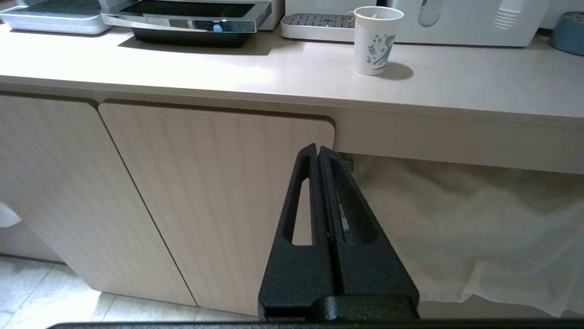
Q: What distance separates the counter at (274,78) from the camera?
A: 315 mm
B: 477 mm
C: 208 mm
D: 723 mm
A: B
Q: What distance separates the point at (182,177) from the camera?
A: 213 mm
B: 966 mm
C: 583 mm
D: 352 mm
A: C
Q: What distance separates the point at (485,265) from the camera?
A: 738 mm
B: 1572 mm
A: A
Q: What distance separates the point at (332,19) from the camera?
A: 865 mm
B: 1213 mm
C: 616 mm
D: 439 mm
A: C
Q: What distance separates the point at (108,92) from the camera?
A: 811 mm
B: 485 mm
A: B
Q: What distance separates the point at (135,151) from the camera?
A: 60 mm
B: 554 mm
C: 126 mm
D: 264 mm
A: B
